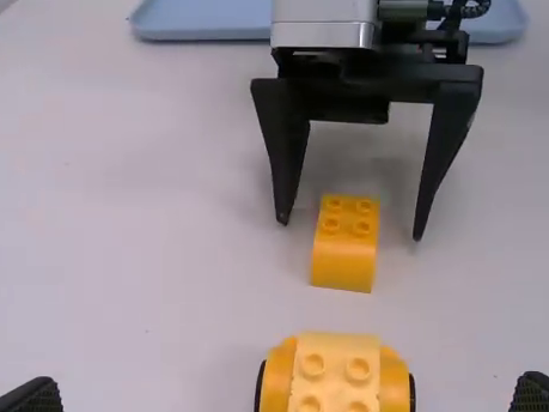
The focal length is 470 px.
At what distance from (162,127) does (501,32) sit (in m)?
0.305

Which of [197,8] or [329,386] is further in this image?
[197,8]

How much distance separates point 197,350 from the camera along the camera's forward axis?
8.65 inches

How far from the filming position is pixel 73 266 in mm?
263

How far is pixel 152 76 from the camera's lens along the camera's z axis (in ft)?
1.370

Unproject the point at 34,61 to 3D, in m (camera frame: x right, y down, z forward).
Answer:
(-0.228, -0.136, 0.453)

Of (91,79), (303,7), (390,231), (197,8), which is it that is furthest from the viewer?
(197,8)

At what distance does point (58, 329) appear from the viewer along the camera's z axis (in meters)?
0.233

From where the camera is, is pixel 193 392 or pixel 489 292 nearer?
pixel 193 392

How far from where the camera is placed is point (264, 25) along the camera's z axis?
470 millimetres

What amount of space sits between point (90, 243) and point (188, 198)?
0.211ft

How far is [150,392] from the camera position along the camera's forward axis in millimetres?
206

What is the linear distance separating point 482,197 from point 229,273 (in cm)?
16.1

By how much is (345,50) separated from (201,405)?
162 mm

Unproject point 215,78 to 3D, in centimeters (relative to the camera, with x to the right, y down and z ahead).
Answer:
(-5.0, -10.9, 40.8)

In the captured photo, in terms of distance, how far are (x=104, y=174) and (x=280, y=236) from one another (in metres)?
0.135

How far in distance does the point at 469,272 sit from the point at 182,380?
15.6 centimetres

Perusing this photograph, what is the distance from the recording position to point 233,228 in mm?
277

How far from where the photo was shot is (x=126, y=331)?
0.753ft

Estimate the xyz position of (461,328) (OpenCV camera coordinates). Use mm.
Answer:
(90, 59, 219)

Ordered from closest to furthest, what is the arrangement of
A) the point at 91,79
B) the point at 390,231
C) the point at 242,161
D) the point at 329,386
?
the point at 329,386
the point at 390,231
the point at 242,161
the point at 91,79

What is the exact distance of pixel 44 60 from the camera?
1.488ft

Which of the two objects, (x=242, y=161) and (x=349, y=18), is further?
(x=242, y=161)
